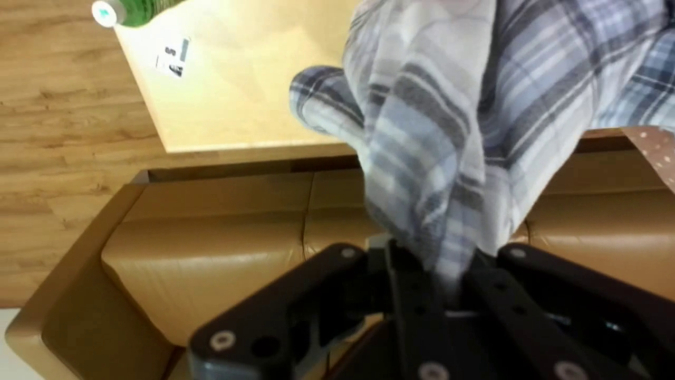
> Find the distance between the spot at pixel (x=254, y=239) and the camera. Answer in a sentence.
The spot at pixel (x=254, y=239) is at a depth of 42.0 inches.
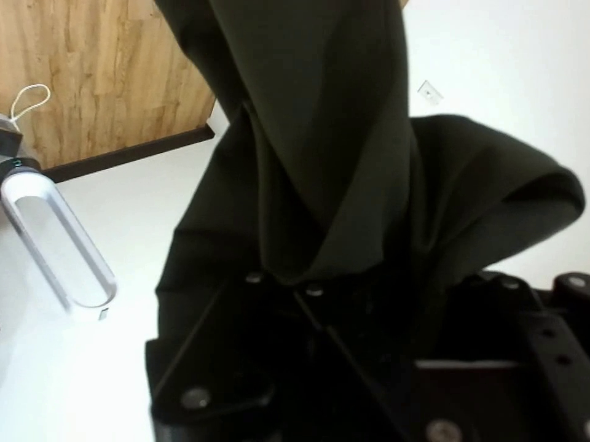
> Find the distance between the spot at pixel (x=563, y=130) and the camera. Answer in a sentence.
The spot at pixel (x=563, y=130) is at a depth of 60.7 inches.
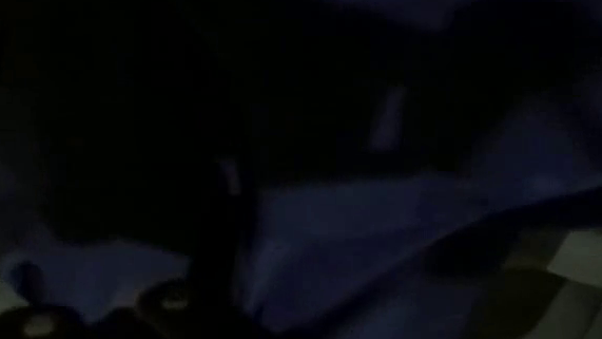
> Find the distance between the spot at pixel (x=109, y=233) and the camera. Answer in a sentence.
The spot at pixel (x=109, y=233) is at a depth of 5.9 inches.
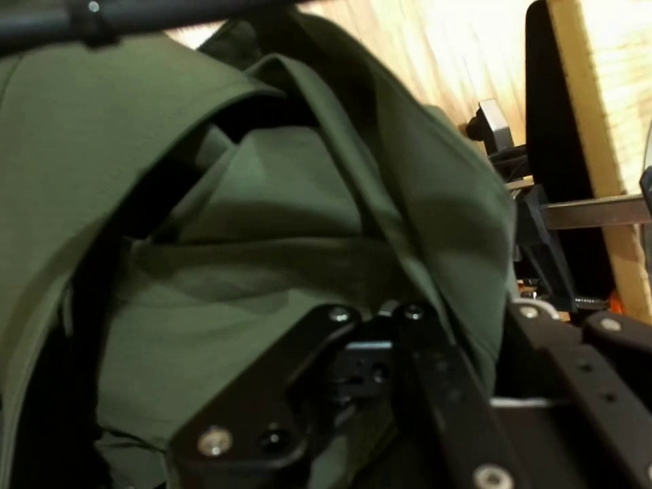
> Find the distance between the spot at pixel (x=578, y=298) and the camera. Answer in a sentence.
The spot at pixel (x=578, y=298) is at a depth of 13.2 inches.
